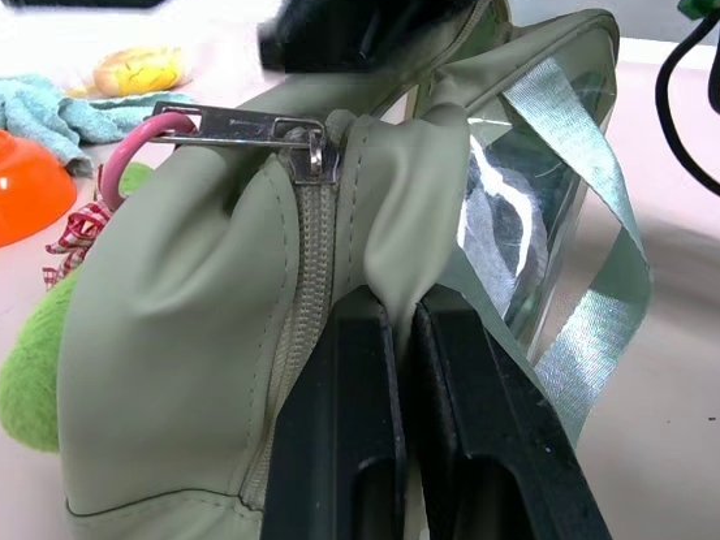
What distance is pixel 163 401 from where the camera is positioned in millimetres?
92

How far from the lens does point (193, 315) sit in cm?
8.8

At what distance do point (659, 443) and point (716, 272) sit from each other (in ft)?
0.392

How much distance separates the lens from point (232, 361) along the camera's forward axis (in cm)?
9.4

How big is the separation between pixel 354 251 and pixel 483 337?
0.029 meters

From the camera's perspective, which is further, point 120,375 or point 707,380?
point 707,380

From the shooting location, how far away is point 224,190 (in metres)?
0.095

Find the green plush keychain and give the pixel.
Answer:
[27, 375]

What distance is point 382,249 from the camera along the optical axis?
0.087m

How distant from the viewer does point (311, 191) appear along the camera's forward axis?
0.092 meters

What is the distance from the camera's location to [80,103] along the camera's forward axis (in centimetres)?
44.3

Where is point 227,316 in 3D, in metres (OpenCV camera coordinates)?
(-0.024, 0.008, 0.091)

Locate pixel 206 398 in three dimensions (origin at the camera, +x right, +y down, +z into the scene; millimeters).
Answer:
(-28, 24, 94)

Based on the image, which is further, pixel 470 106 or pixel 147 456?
pixel 470 106

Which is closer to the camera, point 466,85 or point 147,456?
point 147,456

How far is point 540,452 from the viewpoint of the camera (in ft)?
0.199

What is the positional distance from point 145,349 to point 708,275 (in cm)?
27.8
